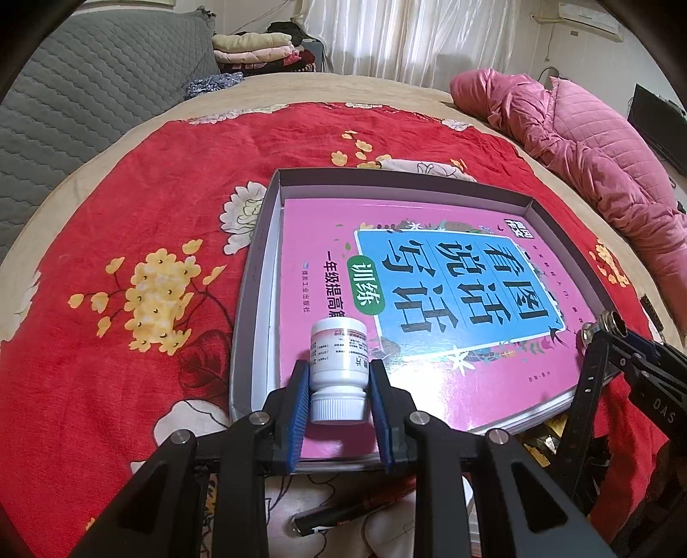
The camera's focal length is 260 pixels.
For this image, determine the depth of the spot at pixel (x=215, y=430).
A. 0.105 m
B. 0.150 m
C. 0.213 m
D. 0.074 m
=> A
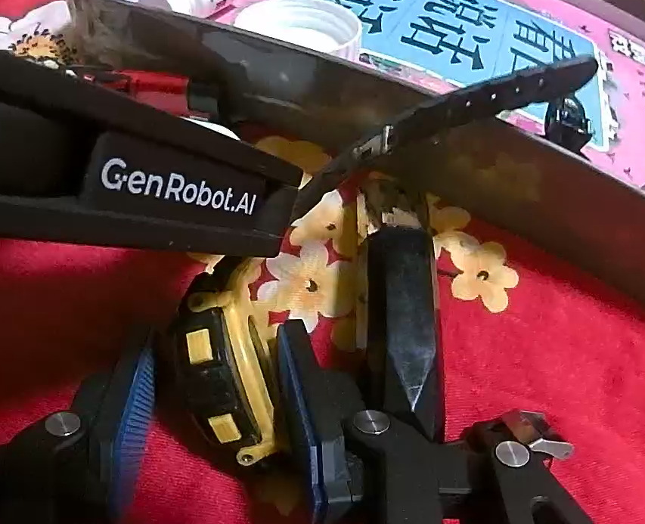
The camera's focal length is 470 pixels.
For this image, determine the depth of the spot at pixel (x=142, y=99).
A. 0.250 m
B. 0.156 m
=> B
